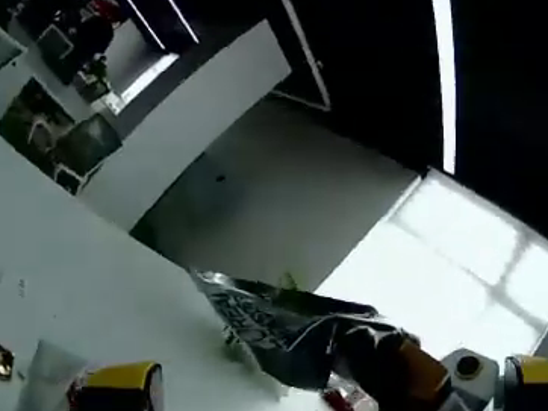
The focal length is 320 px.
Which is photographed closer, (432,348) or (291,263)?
(432,348)

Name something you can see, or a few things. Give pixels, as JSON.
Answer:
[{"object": "foil pouch", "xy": [279, 331]}]

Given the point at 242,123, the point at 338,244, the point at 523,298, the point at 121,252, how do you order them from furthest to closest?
the point at 242,123 > the point at 338,244 > the point at 523,298 > the point at 121,252

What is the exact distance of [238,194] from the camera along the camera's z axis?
3.530m

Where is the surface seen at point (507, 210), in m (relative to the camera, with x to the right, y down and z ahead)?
(2.016, 0.025, 2.241)

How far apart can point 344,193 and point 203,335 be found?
2283 millimetres

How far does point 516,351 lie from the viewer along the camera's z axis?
1.710 meters

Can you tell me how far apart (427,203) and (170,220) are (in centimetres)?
288.2

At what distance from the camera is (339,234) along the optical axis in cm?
283.0

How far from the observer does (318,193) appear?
3.140m

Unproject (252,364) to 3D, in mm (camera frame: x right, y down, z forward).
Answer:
(-105, 602, 1119)

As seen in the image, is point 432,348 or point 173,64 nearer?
point 432,348

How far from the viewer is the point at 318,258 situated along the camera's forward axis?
279.1 centimetres

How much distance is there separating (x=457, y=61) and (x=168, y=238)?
131.90 inches

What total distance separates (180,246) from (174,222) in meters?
0.366

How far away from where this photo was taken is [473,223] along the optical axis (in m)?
2.390

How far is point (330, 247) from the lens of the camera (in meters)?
2.798

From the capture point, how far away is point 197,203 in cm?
370.9
